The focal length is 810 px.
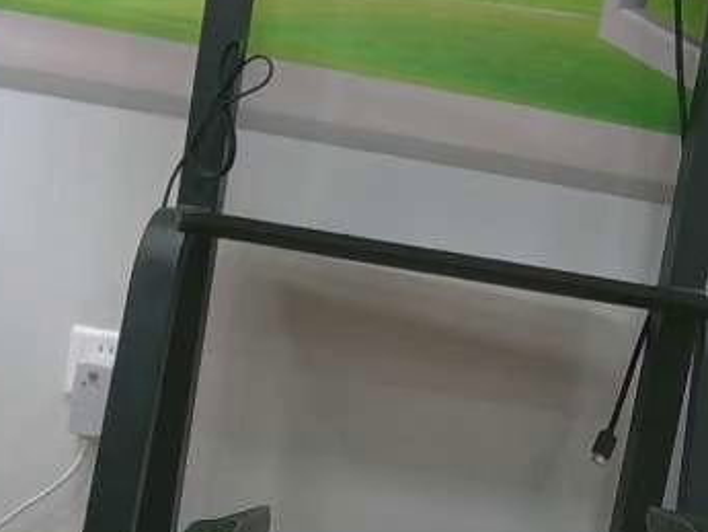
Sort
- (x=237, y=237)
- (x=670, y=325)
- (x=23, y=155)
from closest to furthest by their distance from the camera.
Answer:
(x=237, y=237)
(x=670, y=325)
(x=23, y=155)

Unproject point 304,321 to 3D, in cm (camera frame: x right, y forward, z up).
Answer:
(-5.8, 97.7, -6.8)

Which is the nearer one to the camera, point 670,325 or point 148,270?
point 148,270

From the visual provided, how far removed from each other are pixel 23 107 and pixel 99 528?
0.51 metres

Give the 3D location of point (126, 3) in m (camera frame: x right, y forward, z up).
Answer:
(-0.255, 0.964, 0.296)

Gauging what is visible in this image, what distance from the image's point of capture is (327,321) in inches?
38.46

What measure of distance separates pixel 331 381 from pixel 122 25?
0.47 metres

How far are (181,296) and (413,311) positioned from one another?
291 millimetres

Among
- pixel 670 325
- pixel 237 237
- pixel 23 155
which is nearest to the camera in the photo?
pixel 237 237

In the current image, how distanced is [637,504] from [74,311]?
68.1 centimetres

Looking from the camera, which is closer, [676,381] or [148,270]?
[148,270]

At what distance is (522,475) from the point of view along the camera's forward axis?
0.98 metres

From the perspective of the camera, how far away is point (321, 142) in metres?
0.97

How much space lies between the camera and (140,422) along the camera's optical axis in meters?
0.71

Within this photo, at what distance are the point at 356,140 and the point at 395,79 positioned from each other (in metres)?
0.09

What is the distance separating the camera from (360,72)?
970 millimetres

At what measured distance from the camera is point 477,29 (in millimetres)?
969

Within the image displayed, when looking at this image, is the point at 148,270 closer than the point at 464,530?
Yes

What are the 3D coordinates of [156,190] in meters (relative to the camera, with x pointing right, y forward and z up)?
(-0.227, 0.970, 0.086)

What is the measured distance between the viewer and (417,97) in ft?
3.19

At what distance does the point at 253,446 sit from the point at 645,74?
0.66 m

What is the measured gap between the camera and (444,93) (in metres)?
0.97

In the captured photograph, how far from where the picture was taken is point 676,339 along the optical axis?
82.9 cm
